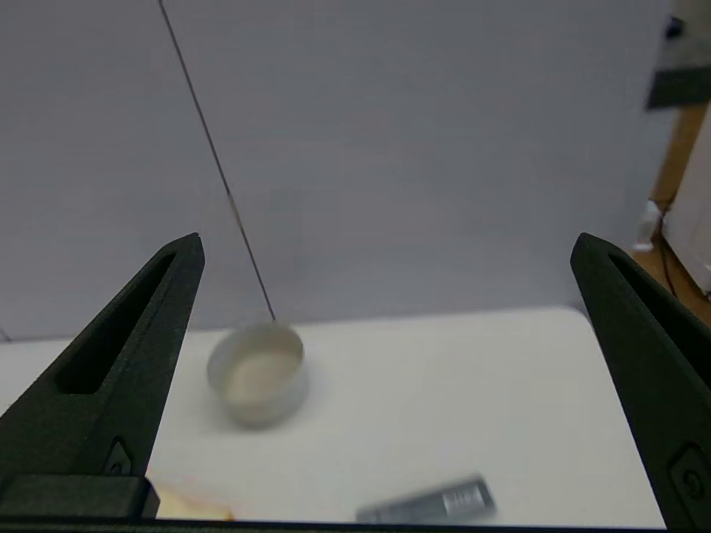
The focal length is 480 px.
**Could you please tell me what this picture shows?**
It shows a blurry view between two dark gripper fingers of a white tabletop with a few objects on it, in front of grey panels.

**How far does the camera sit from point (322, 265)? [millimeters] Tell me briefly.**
About 573 mm.

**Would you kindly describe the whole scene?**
A pair of dark gripper fingers frames a white surface holding a pale round container, a grey item with a white label, and a partly hidden yellowish item at the lower left. Behind the surface are plain grey panels with a thin dark seam. At the right edge, a brown area with a cable and some white objects can be seen.

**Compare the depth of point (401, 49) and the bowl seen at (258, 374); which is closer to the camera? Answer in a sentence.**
I'd say point (401, 49).

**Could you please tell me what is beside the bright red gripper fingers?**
The gripper fingers are black, not red.

